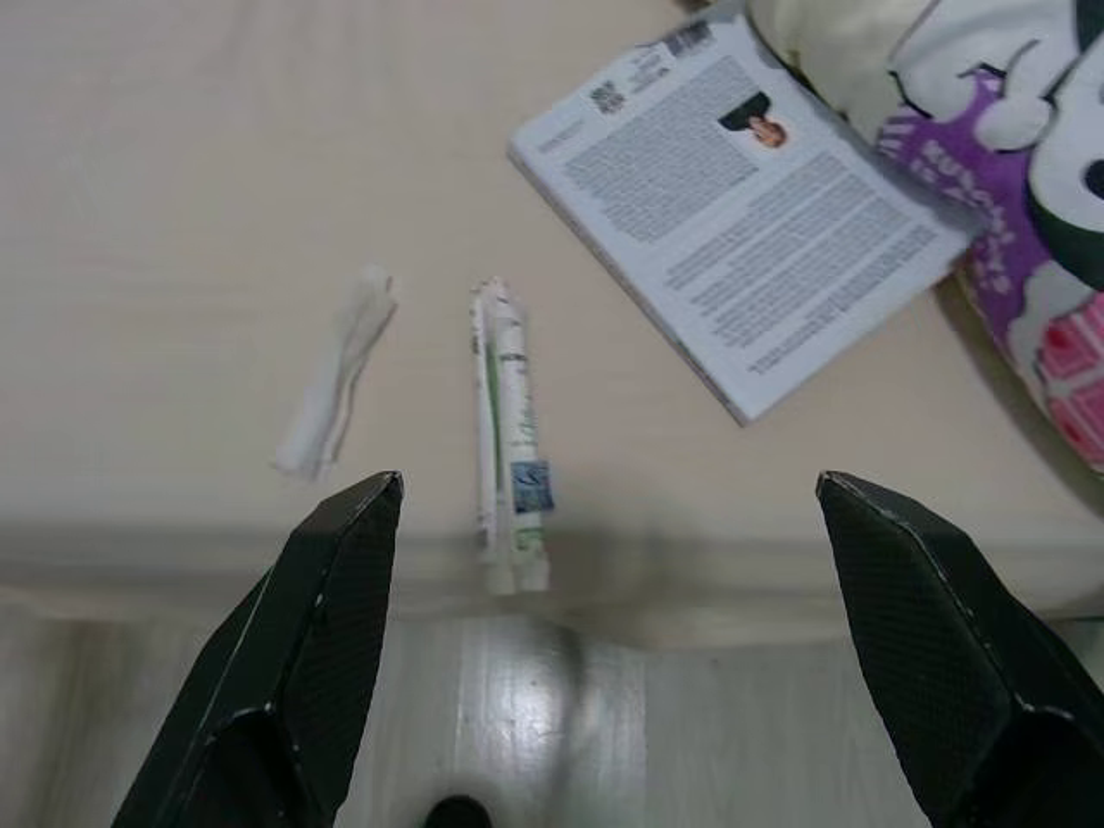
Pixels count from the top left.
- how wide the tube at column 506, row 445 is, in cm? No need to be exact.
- approx. 3 cm
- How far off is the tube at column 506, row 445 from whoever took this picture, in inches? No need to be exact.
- approx. 13 in
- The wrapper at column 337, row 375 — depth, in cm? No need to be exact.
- approx. 36 cm
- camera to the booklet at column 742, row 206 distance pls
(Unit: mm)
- approx. 364 mm
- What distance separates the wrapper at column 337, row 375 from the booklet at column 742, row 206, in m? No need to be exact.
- approx. 0.23 m
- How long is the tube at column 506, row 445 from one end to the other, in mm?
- approx. 152 mm
